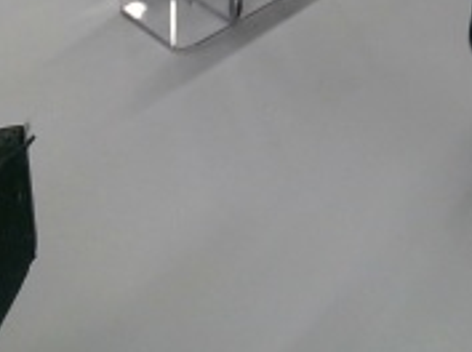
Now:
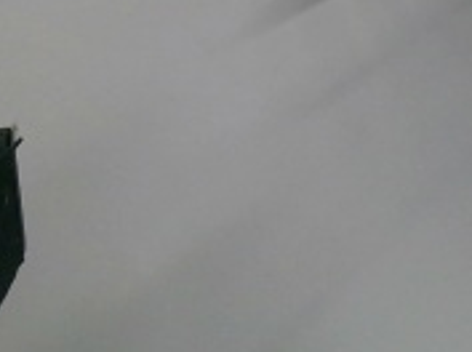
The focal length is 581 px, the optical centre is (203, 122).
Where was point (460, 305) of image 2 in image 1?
out of view
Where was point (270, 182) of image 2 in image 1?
[139, 274]
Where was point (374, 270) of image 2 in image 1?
out of view
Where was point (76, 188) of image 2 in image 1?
out of view
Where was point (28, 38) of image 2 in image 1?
out of view
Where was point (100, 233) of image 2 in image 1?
out of view
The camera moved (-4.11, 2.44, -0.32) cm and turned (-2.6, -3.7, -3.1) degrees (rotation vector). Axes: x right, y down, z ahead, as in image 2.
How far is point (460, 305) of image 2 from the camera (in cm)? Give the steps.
In image 1: out of view, so can't triangulate
Estimated depth ~ 20.4 cm
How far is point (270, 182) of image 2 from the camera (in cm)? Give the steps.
In image 1: (139, 274)
Lens distortion: small
With the camera's turn undone = (139, 274) rotated by (2.6, 3.7, 3.1) degrees = (170, 243)
Disparity in x = 170 - 270 = -100 px
Pixels from centre = 170 - 203 = -33 px
Depth = (focal length * move right - pixels from centre * move ahead) / disparity = (581 * (-4.11) - (-33) * (-0.32)) / (-100) = (-2387.91 - 10.56) / (-100) = -2398.47 / (-100) = 24.0 cm
